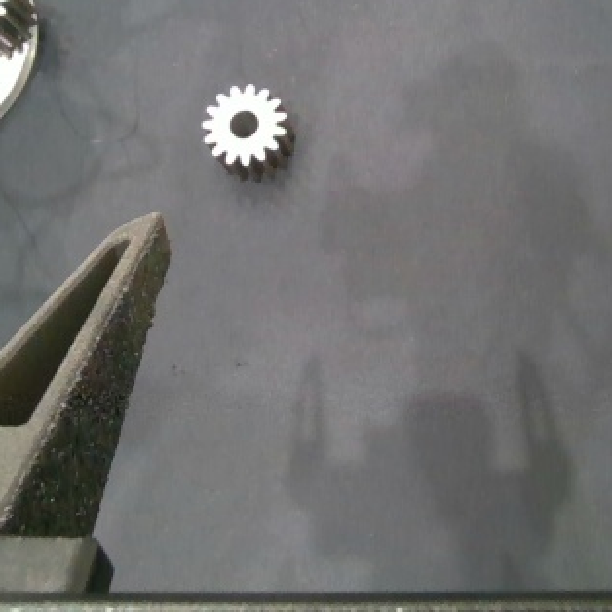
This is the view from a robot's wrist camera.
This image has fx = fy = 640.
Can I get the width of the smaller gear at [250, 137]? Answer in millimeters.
Around 45mm across.
